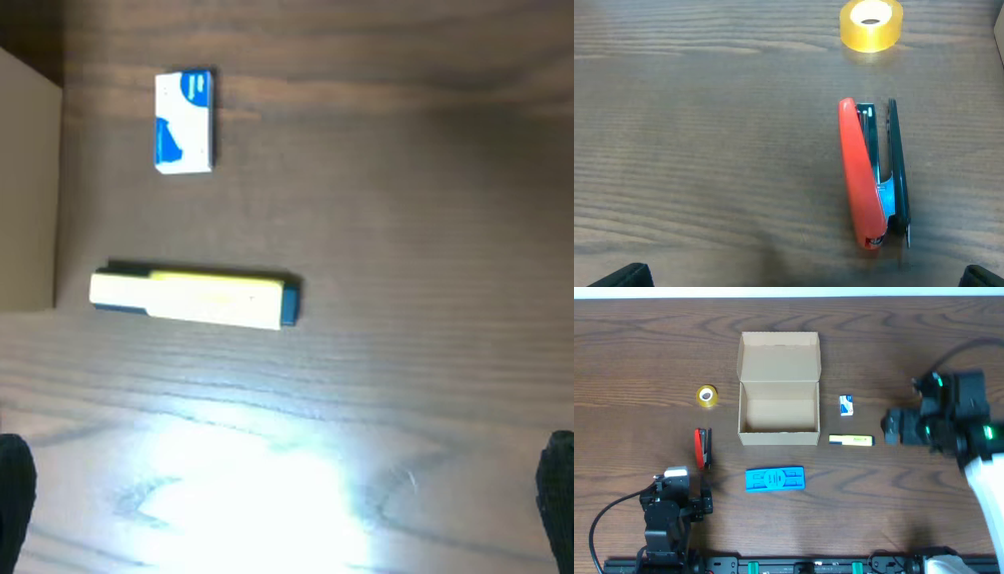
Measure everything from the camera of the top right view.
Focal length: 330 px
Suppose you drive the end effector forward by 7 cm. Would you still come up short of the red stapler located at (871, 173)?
Yes
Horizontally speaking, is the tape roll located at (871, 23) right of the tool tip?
Yes
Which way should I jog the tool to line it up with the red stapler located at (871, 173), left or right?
right
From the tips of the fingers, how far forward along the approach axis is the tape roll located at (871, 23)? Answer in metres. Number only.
0.231
